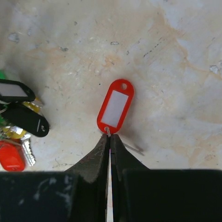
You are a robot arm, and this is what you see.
Can you measure the red-tagged key located at x=116, y=107 to the desk located at x=190, y=69 in centimeters?
Around 7.0 centimetres, point to point.

Where along the depth axis is the desk located at x=190, y=69, counting from the camera in centimeters?
Maybe 15.0 centimetres.

Estimate the distance between the camera and the red-tagged key located at x=116, y=107. Answer in centimeters.
The camera is 15.4 centimetres from the red-tagged key located at x=116, y=107.

Please tell me the depth of point x=100, y=149 as seen from the camera. Answer in centimeters.
I'd say 10.8 centimetres.

Nearer to camera: point x=151, y=43, or point x=221, y=135?
The nearer one is point x=151, y=43.

How far away does point x=113, y=111 sit from the point where this was shot in centimeters?
15.4 centimetres, roughly.

how far away is point x=27, y=14 from the camera in this shot
Answer in centimeters.
Its depth is about 14.6 centimetres.

Depth of point x=81, y=103 from the viewer in centimeters?
Its depth is about 16.9 centimetres.

